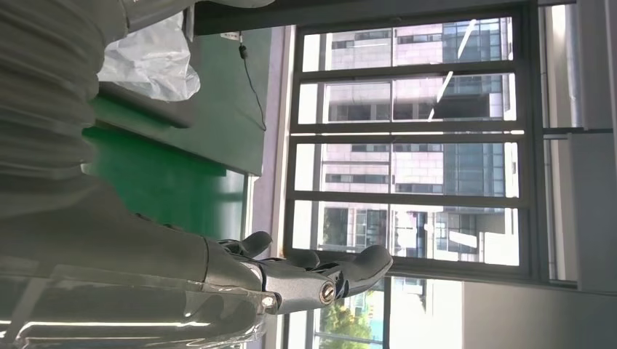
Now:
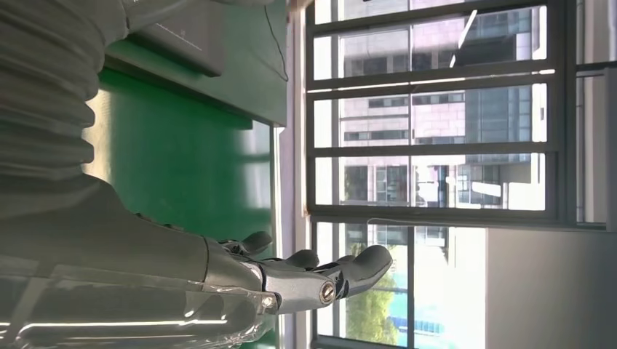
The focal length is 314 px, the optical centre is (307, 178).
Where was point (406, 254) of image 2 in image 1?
[382, 302]
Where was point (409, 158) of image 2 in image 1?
[388, 204]
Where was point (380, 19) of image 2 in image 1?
[365, 71]
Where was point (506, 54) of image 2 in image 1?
[480, 111]
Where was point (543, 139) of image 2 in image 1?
[516, 194]
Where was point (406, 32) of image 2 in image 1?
[388, 84]
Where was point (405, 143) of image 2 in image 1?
[385, 188]
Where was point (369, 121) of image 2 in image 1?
[351, 165]
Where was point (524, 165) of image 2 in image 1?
[498, 216]
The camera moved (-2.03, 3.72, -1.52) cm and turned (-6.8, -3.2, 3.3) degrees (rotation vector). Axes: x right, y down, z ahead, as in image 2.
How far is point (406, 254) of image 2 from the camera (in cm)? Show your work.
Same point in image 1: (382, 302)
Lens distortion: small
With the camera's turn undone = (382, 302) rotated by (6.8, 3.2, -3.3) degrees = (403, 257)
Disparity in x = 403 - 406 = -3 px, too small to triangulate
Estimated depth ≈ 257.0 cm
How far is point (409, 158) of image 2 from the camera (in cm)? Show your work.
Same point in image 1: (388, 204)
Lens distortion: small
With the camera's turn undone = (388, 204) rotated by (6.8, 3.2, -3.3) degrees = (407, 162)
Disparity in y = 162 - 158 = 4 px, too small to triangulate
Estimated depth ≈ 263.6 cm
